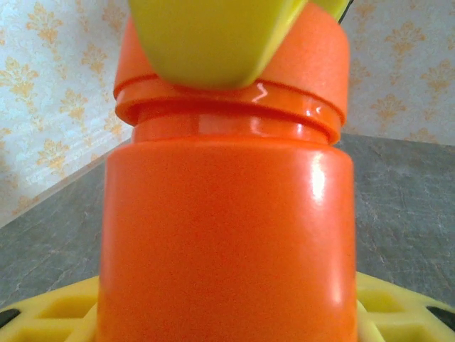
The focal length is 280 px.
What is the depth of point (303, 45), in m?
0.052
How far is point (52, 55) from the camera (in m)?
0.436
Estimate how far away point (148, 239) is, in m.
0.051
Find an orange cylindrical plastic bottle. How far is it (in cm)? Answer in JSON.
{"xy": [229, 245], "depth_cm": 4.8}
